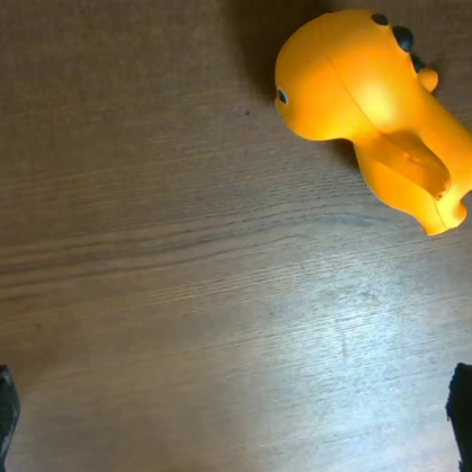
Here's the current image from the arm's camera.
> If the end effector travels 0.18 m straight along where it's pointed, does it stop short of the orange toy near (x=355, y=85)? Reply YES or NO.
NO.
> In image space from the wrist cam, does the gripper go up or down toward the orange toy? Answer in a sentence.
To point straight at the orange toy, the robot's hand shifts in its camera picture up.
> Which way to the orange toy from the tool tip, left or right? Answer in a sentence.
From the hand's current position, the orange toy is to the right.
